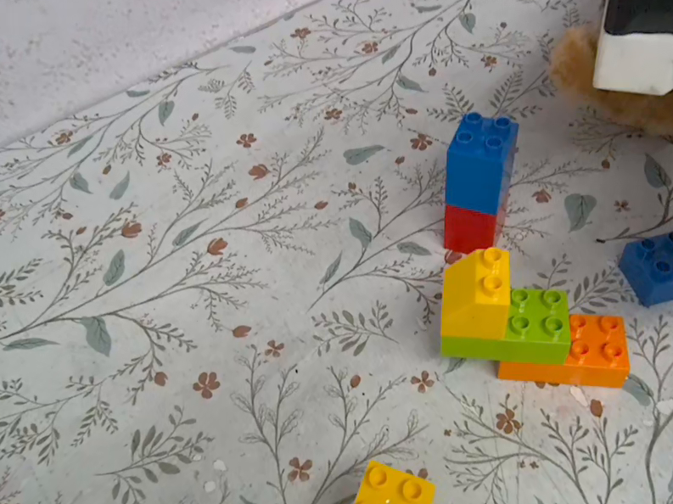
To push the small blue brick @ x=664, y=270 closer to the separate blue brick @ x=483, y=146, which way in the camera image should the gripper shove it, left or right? left
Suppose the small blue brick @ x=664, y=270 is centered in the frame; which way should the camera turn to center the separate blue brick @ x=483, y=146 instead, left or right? left
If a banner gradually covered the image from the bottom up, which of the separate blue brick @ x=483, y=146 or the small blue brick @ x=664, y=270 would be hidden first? the small blue brick
